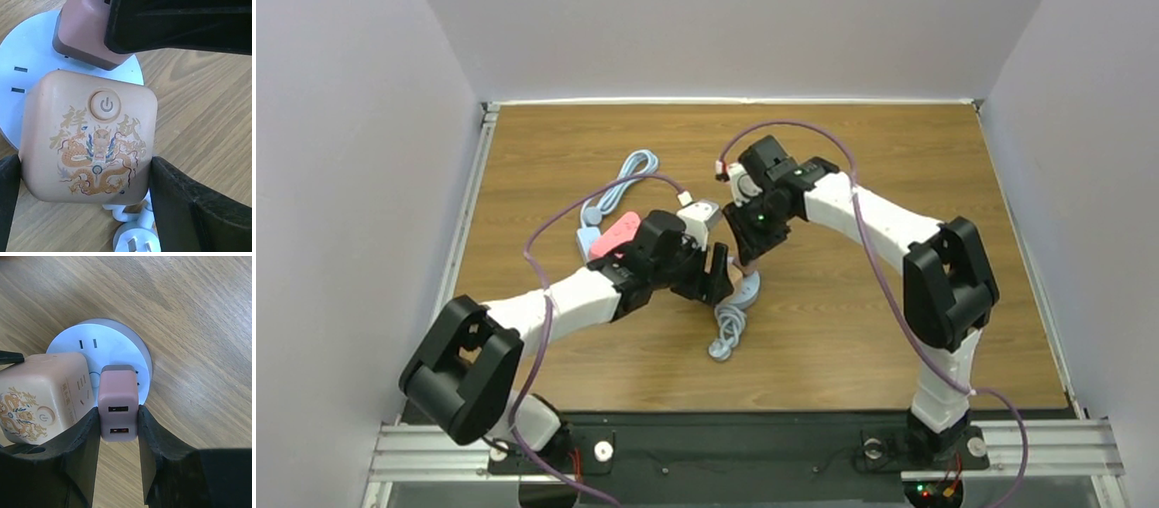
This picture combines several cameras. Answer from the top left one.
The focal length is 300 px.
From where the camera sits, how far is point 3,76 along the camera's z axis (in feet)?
0.543

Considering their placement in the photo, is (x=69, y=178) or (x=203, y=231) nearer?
(x=203, y=231)

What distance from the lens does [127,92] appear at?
0.132 m

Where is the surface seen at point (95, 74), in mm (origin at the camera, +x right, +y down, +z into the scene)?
(-19, -32, 184)

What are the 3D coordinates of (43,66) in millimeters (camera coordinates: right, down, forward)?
(-50, -36, 175)

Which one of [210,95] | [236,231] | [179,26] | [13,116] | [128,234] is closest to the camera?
[236,231]

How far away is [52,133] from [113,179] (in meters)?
0.034

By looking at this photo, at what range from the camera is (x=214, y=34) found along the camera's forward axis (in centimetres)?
11.3

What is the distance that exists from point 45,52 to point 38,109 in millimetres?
69

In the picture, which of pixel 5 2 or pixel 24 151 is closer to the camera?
pixel 24 151

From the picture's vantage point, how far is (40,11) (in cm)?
20.1

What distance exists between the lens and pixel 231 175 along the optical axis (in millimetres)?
289

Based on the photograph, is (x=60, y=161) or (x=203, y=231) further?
(x=60, y=161)

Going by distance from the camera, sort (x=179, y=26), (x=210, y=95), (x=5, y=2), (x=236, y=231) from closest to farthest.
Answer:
1. (x=236, y=231)
2. (x=179, y=26)
3. (x=5, y=2)
4. (x=210, y=95)

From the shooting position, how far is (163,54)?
9.78 inches

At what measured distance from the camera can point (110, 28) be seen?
12.7 centimetres

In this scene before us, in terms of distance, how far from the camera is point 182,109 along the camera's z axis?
259 millimetres

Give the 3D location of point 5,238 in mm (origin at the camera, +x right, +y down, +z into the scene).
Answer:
(-50, 47, 117)

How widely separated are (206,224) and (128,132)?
6.4 centimetres

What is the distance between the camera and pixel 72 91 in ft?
0.401

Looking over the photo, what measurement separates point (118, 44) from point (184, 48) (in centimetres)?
3.0

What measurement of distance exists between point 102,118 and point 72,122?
0.013 meters

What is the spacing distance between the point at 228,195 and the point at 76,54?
0.207m
